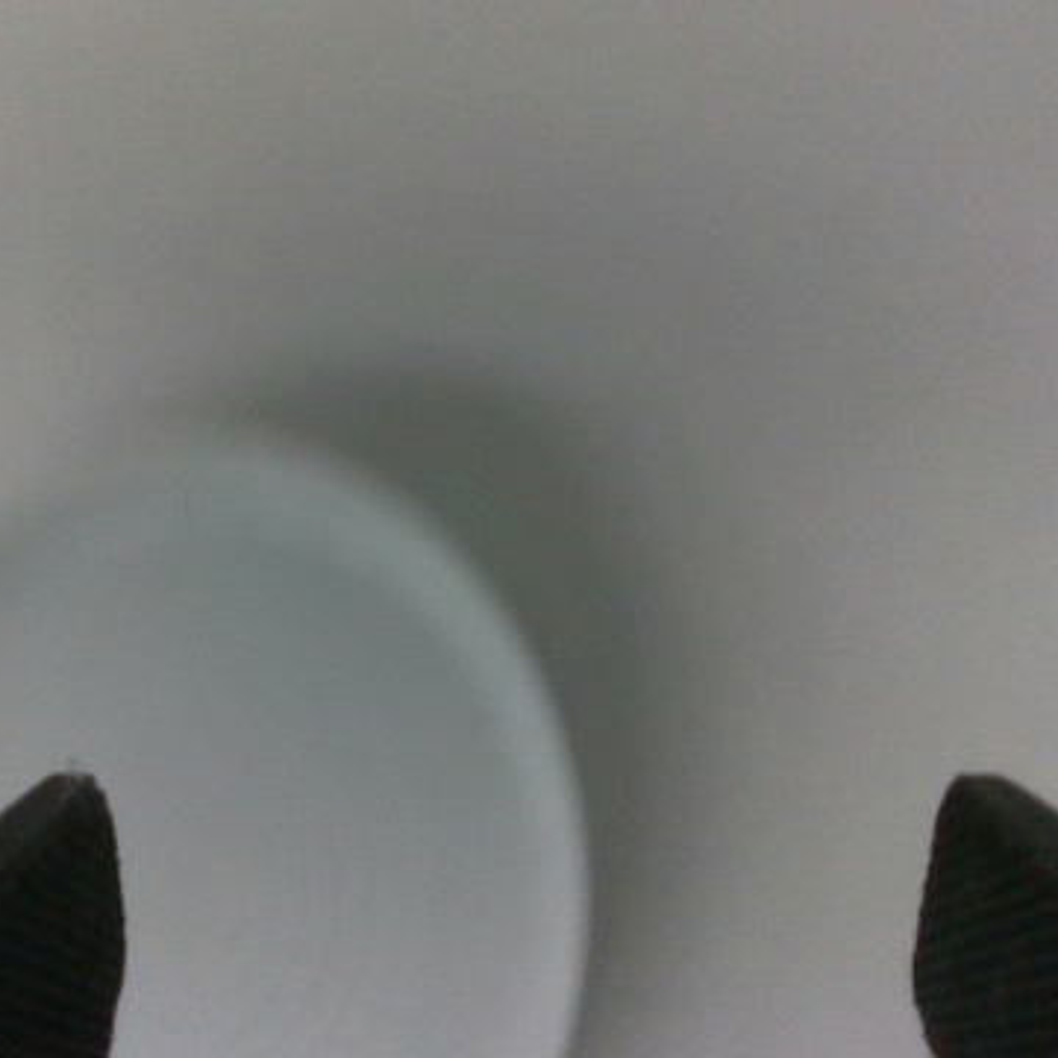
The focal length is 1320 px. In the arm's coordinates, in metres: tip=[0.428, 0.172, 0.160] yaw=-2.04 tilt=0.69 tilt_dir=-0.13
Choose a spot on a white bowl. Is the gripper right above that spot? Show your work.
White bowl: pixel (213, 768)
Going straight down, the gripper lands at: (681, 920)
Error right in the image: about -0.099 m
Error up in the image: about 0.033 m
Image right, in the arm's axes = (cos(yaw), sin(yaw)) = (cos(-2.04), sin(-2.04)) = (-0.452, -0.892)
Image up, in the arm's axes = (-sin(yaw), cos(yaw)) = (0.892, -0.452)
Move = error right * image right + error up * image up = -0.099 * (-0.452, -0.892) + 0.033 * (0.892, -0.452) = (0.074, 0.073) m
Goal = tip + move = (0.428, 0.172) + (0.074, 0.073) = (0.502, 0.245) m
Length of the move = sqrt(0.074^2 + 0.073^2) = 0.104 m
Lined up (within 0.02 m)? 0.104 >= 0.02, so no
